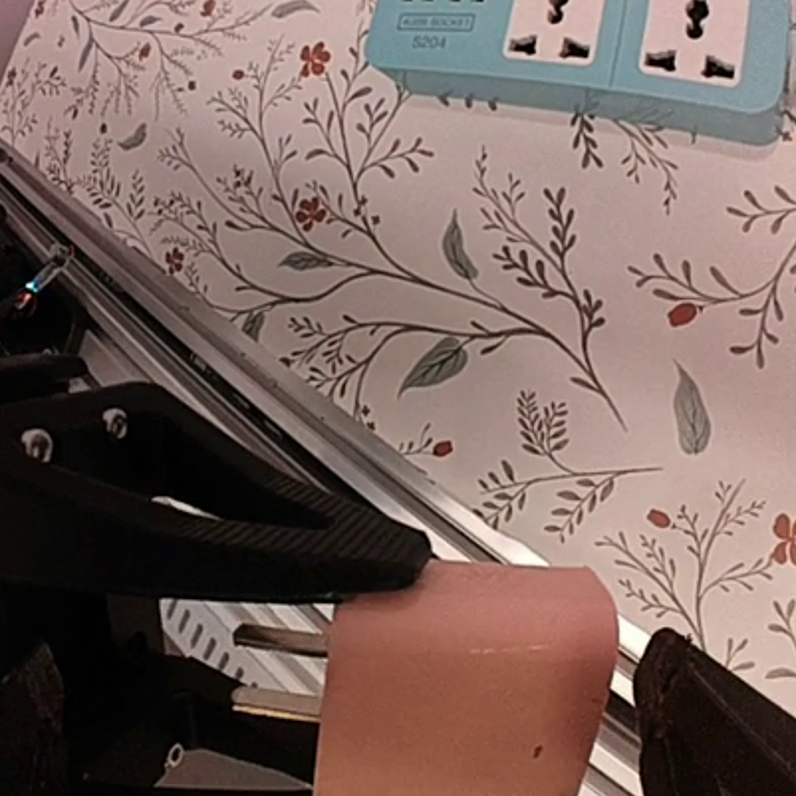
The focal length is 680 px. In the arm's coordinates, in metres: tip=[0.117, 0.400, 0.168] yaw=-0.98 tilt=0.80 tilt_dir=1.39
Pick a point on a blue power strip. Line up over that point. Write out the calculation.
Blue power strip: pixel (584, 48)
Spot straight below the gripper: (349, 685)
Gap right in the picture ≈ 0.010 m
Gap up in the picture ≈ 0.156 m
Picture right, in the arm's axes = (cos(yaw), sin(yaw)) = (cos(-0.98), sin(-0.98)) = (0.557, -0.830)
Picture up, in the arm's axes = (-sin(yaw), cos(yaw)) = (0.830, 0.557)
Move = gap right × picture right + gap up × picture up = 0.010 × (0.557, -0.830) + 0.156 × (0.830, 0.557) = (0.135, 0.079) m
Target = tip + move = (0.117, 0.400) + (0.135, 0.079) = (0.252, 0.479) m
Length of the move = √(0.135² + 0.079²) = 0.156 m
Lined up before moving (within 0.02 m)? 0.156 ≥ 0.02, so no
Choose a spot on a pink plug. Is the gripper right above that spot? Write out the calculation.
Pink plug: pixel (467, 687)
Spot straight below the gripper: (349, 685)
Gap right in the picture ≈ 0.018 m
Gap up in the picture ≈ 0.002 m
Picture right, in the arm's axes = (cos(yaw), sin(yaw)) = (cos(-0.98), sin(-0.98)) = (0.557, -0.830)
Picture up, in the arm's axes = (-sin(yaw), cos(yaw)) = (0.830, 0.557)
Move = gap right × picture right + gap up × picture up = 0.018 × (0.557, -0.830) + 0.002 × (0.830, 0.557) = (0.012, -0.014) m
Target = tip + move = (0.117, 0.400) + (0.012, -0.014) = (0.129, 0.386) m
Length of the move = √(0.012² + (-0.014)²) = 0.018 m
Lined up (within 0.02 m)? 0.018 < 0.02, so yes
